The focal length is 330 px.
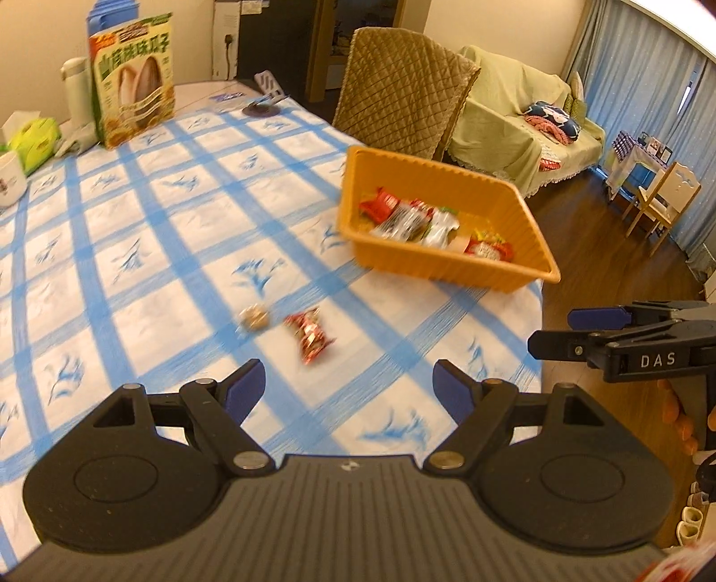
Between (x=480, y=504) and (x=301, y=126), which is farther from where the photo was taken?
(x=301, y=126)

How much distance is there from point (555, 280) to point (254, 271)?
35.3 centimetres

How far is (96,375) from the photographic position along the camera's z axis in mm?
245

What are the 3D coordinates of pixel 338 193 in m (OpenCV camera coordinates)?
(-0.015, -0.133, 0.487)

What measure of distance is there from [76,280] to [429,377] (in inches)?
16.53

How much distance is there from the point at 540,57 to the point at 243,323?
3.77 meters

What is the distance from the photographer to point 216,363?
0.28m

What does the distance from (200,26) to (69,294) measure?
1.24m

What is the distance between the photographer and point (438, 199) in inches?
19.64

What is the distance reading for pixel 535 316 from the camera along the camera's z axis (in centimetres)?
39.0

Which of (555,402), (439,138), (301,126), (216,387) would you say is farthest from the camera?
(439,138)

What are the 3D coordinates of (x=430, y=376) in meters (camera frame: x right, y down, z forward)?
(0.079, 0.091, 0.311)

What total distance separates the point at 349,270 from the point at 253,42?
0.99m

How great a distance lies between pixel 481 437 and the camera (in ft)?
0.22

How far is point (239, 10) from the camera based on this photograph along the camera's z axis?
2.517 ft

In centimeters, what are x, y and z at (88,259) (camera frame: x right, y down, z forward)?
(-33.2, -3.0, 33.0)

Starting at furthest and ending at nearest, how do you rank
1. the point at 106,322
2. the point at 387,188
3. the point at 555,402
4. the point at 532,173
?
1. the point at 532,173
2. the point at 387,188
3. the point at 106,322
4. the point at 555,402

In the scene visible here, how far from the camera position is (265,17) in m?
0.83

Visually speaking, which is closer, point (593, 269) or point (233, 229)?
point (233, 229)

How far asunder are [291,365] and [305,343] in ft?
0.08

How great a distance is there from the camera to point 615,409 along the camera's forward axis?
3.856ft

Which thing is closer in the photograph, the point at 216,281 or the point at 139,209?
the point at 216,281

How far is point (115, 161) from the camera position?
47.6 centimetres
